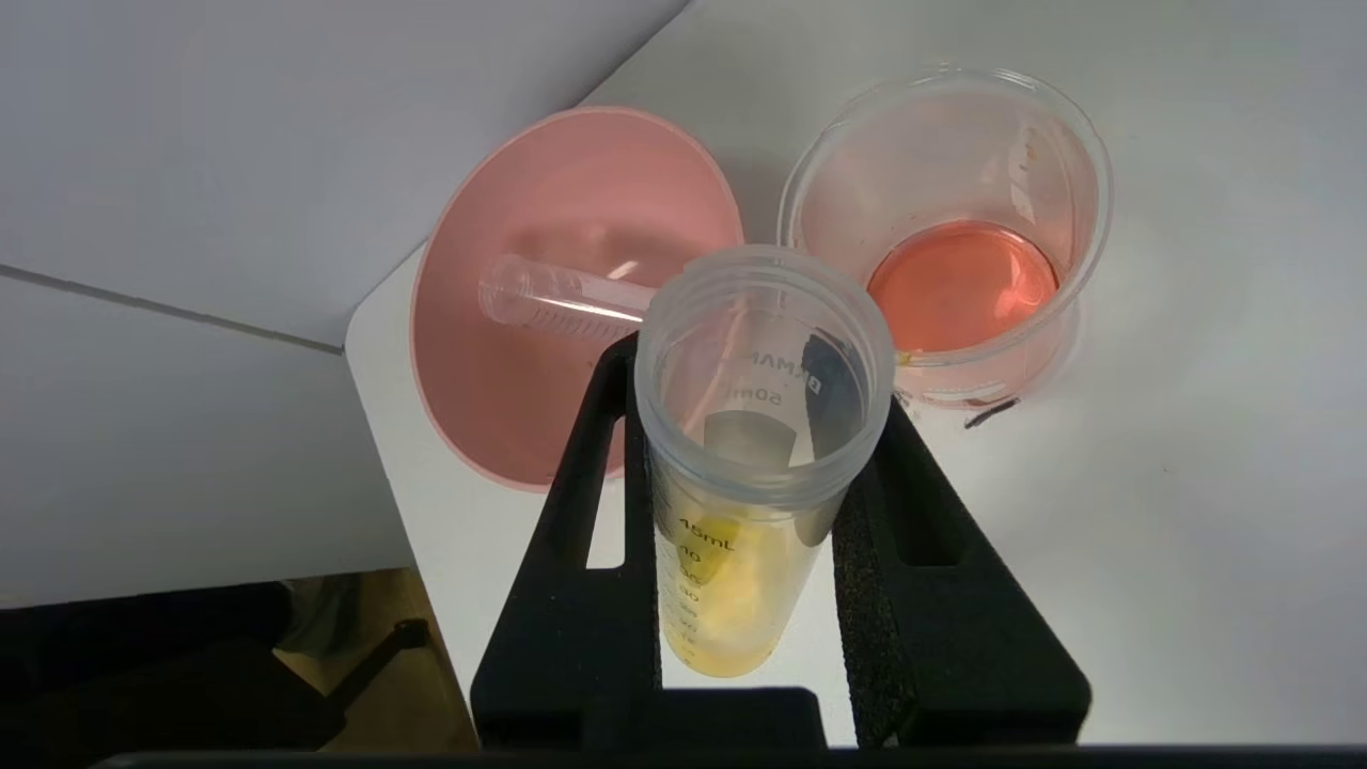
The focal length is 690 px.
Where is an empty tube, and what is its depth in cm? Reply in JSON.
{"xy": [560, 299], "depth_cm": 30.0}
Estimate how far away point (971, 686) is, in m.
0.064
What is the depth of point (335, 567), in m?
0.825
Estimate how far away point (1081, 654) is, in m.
0.235
